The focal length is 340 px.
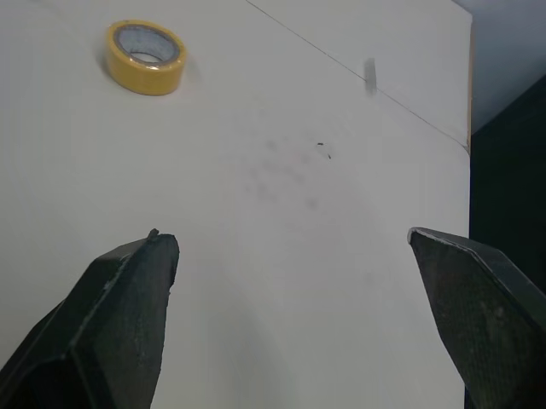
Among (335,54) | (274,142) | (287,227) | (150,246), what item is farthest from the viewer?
(335,54)

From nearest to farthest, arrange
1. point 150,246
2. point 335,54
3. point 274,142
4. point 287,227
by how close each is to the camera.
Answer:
point 150,246 → point 287,227 → point 274,142 → point 335,54

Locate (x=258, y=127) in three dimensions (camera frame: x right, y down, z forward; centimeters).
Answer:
(-1.0, -5.3, 23.5)

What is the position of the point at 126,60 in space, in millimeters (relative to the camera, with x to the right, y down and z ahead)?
(-84, -82, 193)

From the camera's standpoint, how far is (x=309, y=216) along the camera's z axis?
21.0 centimetres

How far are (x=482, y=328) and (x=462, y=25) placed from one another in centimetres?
63.0

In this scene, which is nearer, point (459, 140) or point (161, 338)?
point (161, 338)

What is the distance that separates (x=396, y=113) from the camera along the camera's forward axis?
0.319m

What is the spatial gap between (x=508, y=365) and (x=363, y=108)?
10.61 inches

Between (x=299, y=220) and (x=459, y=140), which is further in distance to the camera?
(x=459, y=140)

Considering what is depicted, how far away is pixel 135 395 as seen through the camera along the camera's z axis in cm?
6.5

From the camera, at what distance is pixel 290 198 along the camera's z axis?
0.212 m

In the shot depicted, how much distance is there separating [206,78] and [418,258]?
197 millimetres

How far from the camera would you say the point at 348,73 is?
0.322m

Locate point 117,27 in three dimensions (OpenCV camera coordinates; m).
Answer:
(-0.094, -0.106, 0.202)

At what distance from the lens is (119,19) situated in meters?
0.235

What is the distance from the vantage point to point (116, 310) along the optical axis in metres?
0.060

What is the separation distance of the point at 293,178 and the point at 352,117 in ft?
0.334

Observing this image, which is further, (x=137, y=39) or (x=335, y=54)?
(x=335, y=54)

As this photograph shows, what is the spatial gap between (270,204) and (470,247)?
0.452 feet

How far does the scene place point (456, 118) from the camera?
36.3 cm

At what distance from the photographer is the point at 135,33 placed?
0.682 feet

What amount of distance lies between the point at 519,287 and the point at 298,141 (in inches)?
7.60
